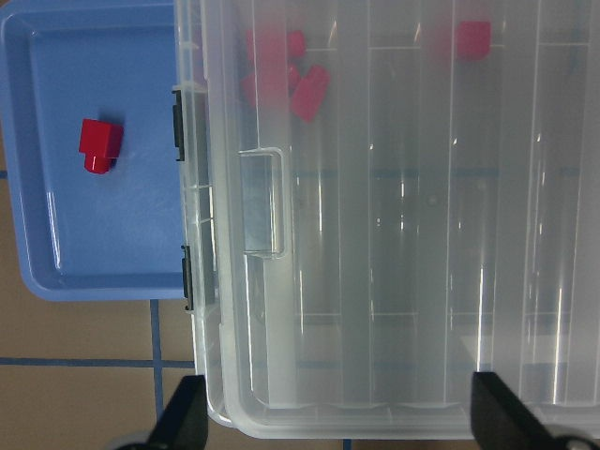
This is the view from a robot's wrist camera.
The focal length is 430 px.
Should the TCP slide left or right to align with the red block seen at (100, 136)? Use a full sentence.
To grasp the red block seen at (100, 136), the jaws have to slide left.
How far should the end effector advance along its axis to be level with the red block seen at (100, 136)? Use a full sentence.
In the pointing direction, the distance still to close between the jaws and the red block seen at (100, 136) is 326 mm.
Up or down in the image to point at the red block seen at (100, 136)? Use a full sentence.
In the wrist camera image, pointing straight at the red block seen at (100, 136) requires the gripper to move up.
